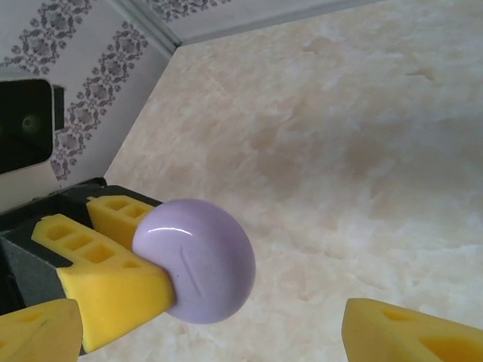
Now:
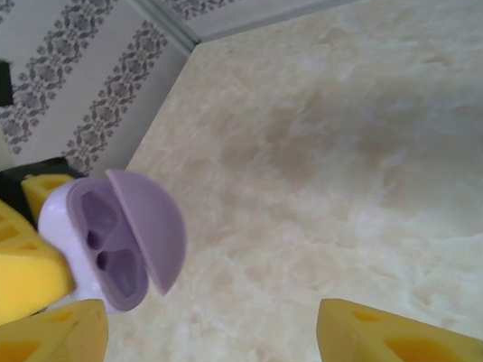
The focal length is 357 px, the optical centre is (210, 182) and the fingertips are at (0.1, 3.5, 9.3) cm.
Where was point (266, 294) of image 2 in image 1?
[256, 304]
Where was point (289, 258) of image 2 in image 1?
[278, 268]
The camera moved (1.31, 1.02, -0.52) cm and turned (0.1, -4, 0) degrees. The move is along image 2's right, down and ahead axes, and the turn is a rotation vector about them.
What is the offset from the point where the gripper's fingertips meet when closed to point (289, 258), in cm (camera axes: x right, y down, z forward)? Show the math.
In image 1: (278, 268)
Lens distortion: small
Corrected for the turn = (278, 268) rotated by (-0.1, 4, 0) degrees = (304, 270)
Disparity in x = 304 − 289 = 15 px
Pixels from centre = 304 − 210 = 94 px
Depth = (focal length × move right − pixels from centre × move ahead) / disparity = (357 × 1.31 − 94 × (-0.52)) / 15 = (467.67 − (-48.88)) / 15 = 516.55 / 15 = 34.4 cm
Right of the camera = (x − centre x) × depth / focal length = (289 − 210) × 34.4 / 357 = 7.6 cm
Down from the camera = (y − centre y) × depth / focal length = (258 − 182) × 34.4 / 357 = 7.3 cm
From the fingertips = (right, down, depth) − fingertips = (7.6, 7.3, 34.4) − (0.1, 3.5, 9.3) = (7.5, 3.8, 25.1) cm
Between the fingers? no
